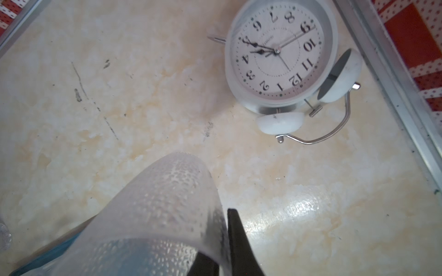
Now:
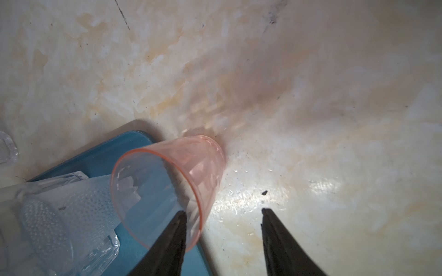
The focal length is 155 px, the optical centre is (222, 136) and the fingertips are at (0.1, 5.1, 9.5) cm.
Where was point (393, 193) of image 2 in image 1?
[293, 227]
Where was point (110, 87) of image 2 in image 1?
[104, 177]
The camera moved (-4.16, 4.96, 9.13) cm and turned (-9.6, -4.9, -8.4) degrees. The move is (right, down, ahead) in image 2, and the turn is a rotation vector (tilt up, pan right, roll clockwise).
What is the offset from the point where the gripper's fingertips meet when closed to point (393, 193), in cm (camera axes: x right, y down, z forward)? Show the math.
Same point in image 1: (293, 227)
Lens distortion: small
Without the rotation = (293, 227) rotated by (9.6, 4.9, 8.4) degrees = (291, 207)
Parallax in x = 291 - 393 = -102 px
Pixels from centre = 291 - 222 = 69 px
Depth = (focal length * move right - pixels from centre * move ahead) / parallax = (155 * (-4.16) - 69 * 9.13) / (-102) = (-644.8 - 629.97) / (-102) = -1274.77 / (-102) = 12.5 cm
Right of the camera ~ 13.8 cm
Down from the camera ~ 4.4 cm
From the fingertips = (right, down, depth) - fingertips = (13.8, 4.4, 12.5) - (0.1, 5.1, 9.5) = (13.7, -0.7, 3.0) cm
Would closing now pinch that exact spot? no
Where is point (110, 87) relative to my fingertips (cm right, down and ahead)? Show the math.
Same point in image 1: (104, 177)
Lens distortion: small, but non-square pixels can throw off triangulation
Depth ~ 19.7 cm
Right of the camera ~ -14.2 cm
Down from the camera ~ -5.8 cm
From the fingertips = (right, down, depth) - fingertips = (-14.2, -5.8, 19.7) - (0.1, 5.1, 9.5) = (-14.3, -10.9, 10.2) cm
Would closing now pinch that exact spot? no
